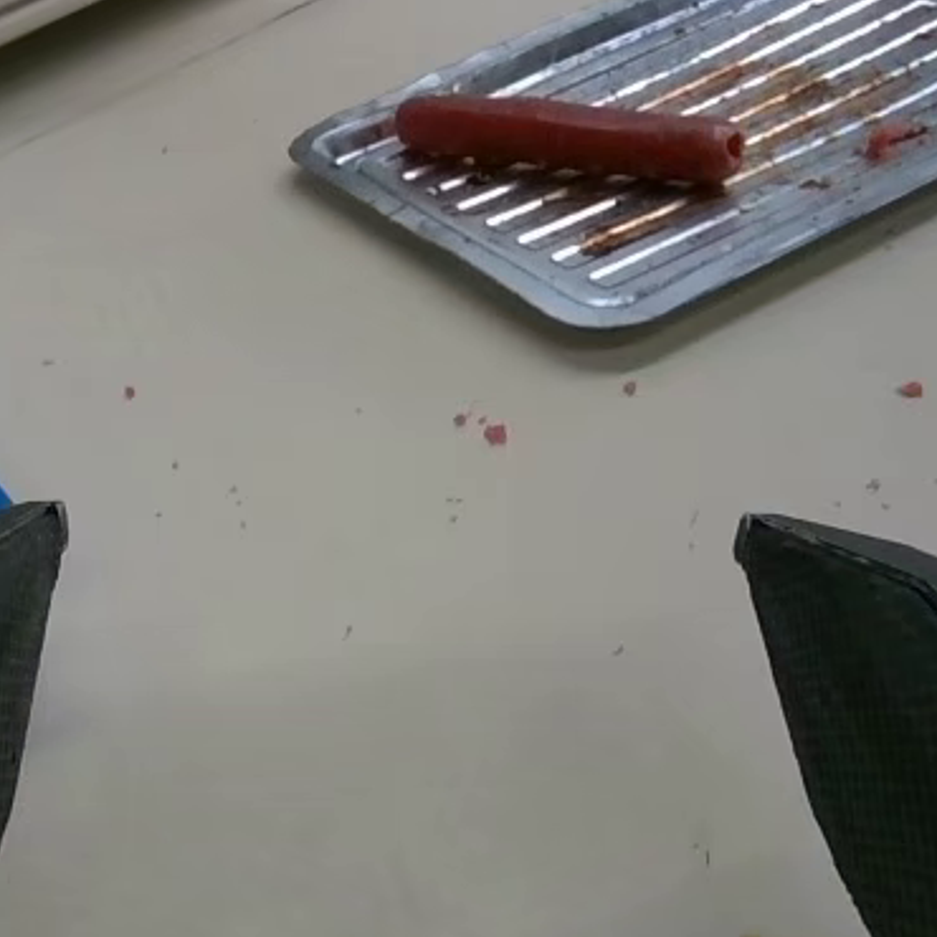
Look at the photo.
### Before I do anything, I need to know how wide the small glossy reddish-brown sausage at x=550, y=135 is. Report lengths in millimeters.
Looks like 16mm.

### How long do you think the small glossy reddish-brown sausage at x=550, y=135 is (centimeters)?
9.7cm, roughly.

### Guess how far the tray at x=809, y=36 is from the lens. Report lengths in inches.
The tray at x=809, y=36 sits about 12.3in away.

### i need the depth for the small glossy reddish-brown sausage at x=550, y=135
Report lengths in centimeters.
It's about 26.7cm away.

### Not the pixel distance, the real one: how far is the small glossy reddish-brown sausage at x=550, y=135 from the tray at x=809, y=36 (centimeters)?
Straight line: 11.4cm.

